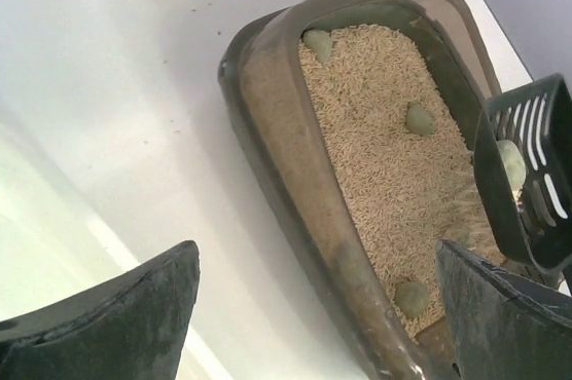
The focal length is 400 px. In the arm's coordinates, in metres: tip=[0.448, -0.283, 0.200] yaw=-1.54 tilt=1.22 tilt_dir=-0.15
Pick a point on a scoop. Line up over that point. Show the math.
Scoop: at (550, 195)
Going straight down, the gripper lands at: (210, 290)
Offset right in the picture: about 0.194 m
Offset up in the picture: about 0.057 m
Picture right, in the arm's axes = (cos(yaw), sin(yaw)) = (cos(-1.54), sin(-1.54)) = (0.031, -1.000)
Picture up, in the arm's axes = (-sin(yaw), cos(yaw)) = (1.000, 0.031)
Move = offset right * picture right + offset up * picture up = 0.194 * (0.031, -1.000) + 0.057 * (1.000, 0.031) = (0.063, -0.192) m
Target = tip + move = (0.448, -0.283) + (0.063, -0.192) = (0.511, -0.475) m
Length of the move = sqrt(0.063^2 + (-0.192)^2) = 0.202 m
Lined up before the move (within 0.02 m)? 0.202 >= 0.02, so no
